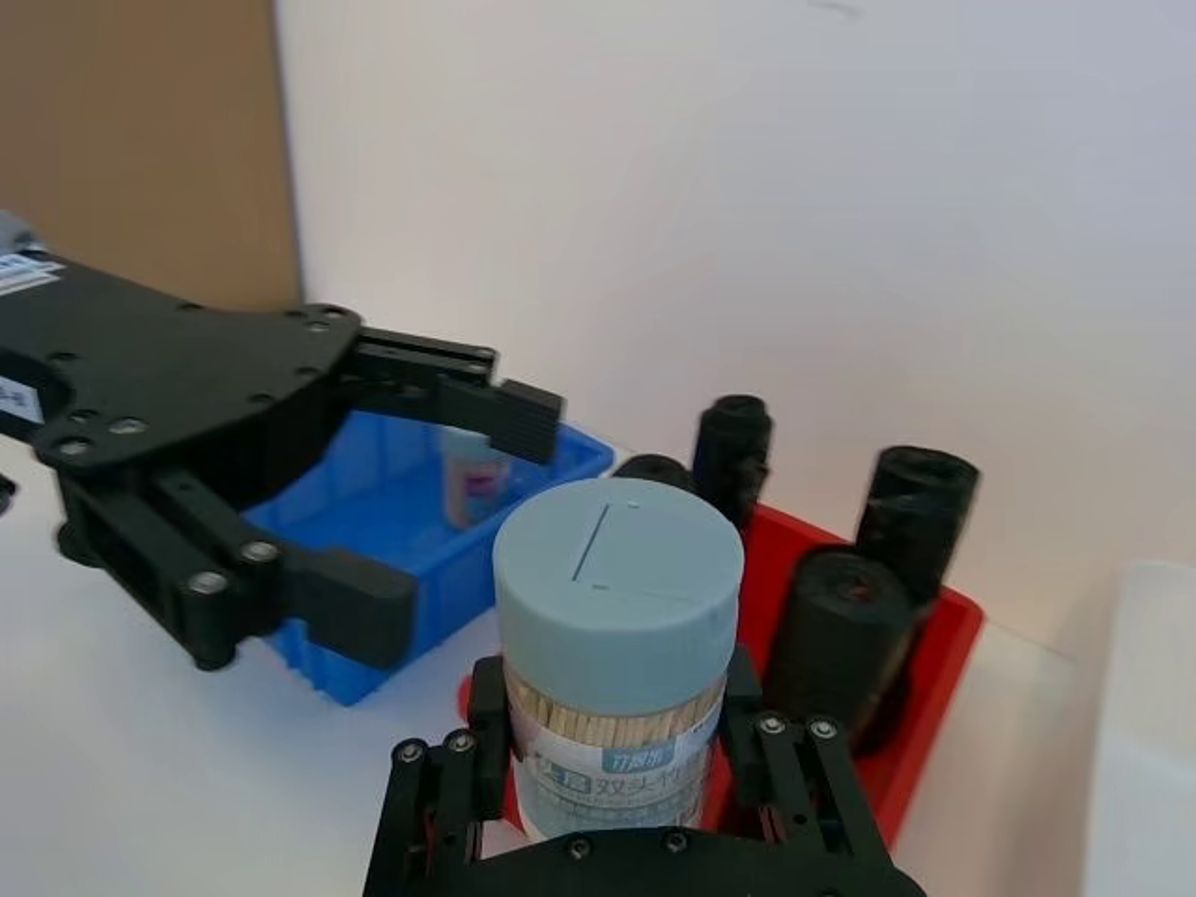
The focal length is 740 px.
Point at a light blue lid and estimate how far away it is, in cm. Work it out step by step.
Position in the image: (617, 570)
Endpoints: (498, 597), (737, 597)
Apparent span = 737 - 498 = 239 px
Physical span ≈ 4.1 cm
Distance from the camera = focal length * physical span / apparent span = 740 * 4.1 / 239 = 12.7 cm
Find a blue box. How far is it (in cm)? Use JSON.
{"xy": [367, 499], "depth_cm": 54.7}
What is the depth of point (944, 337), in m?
0.455
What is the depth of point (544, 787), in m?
0.141
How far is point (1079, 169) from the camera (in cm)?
38.4
